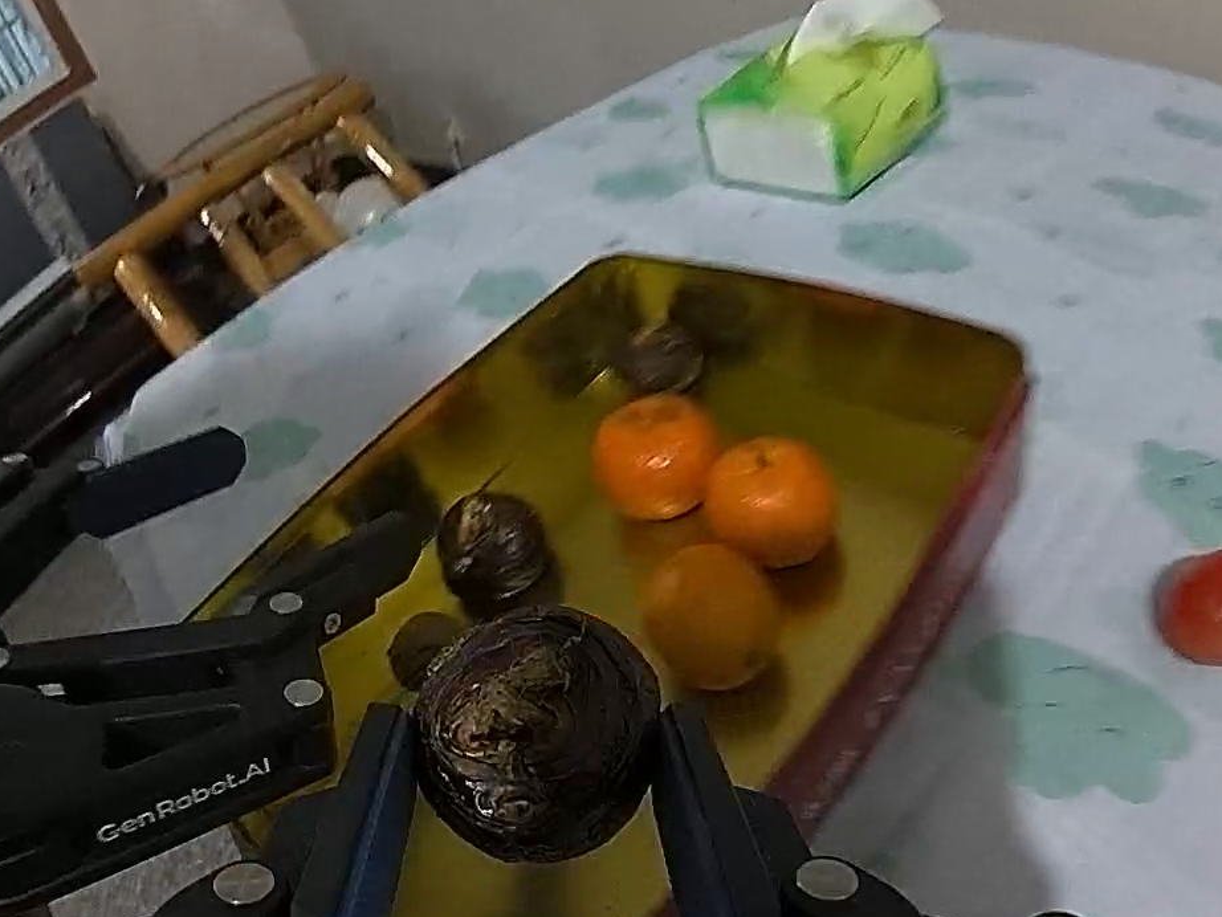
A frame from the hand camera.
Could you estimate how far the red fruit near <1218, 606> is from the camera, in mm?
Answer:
151 millimetres
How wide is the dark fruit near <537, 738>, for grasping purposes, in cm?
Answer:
3.4 centimetres
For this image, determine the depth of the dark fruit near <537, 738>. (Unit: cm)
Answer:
10.6 centimetres
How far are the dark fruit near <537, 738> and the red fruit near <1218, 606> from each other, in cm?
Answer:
17.8 centimetres
